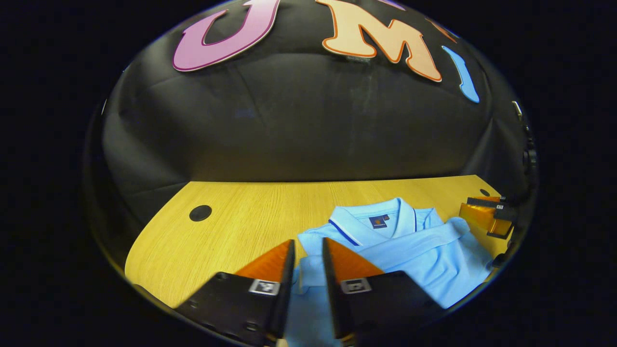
**What's the camera's distance to the wooden table at x=250, y=212? Answer in a sentence.**
The depth at the wooden table at x=250, y=212 is 26.8 cm.

**Of the two, the shirt at x=414, y=250 and point x=414, y=135, which is closest to the camera? Answer in a sentence.**
From the camera's viewpoint, the closer of the shirt at x=414, y=250 and point x=414, y=135 is the shirt at x=414, y=250.

**Is point x=420, y=126 further away from the camera than point x=403, y=244?**
yes

**What depth does the camera see point x=406, y=183 at? Answer in a sentence.**
Looking through the camera, point x=406, y=183 is about 34.5 cm away.

**What's the range from the camera to point x=397, y=180? Answer in a sentence.**
Point x=397, y=180 is at a depth of 36.1 cm.

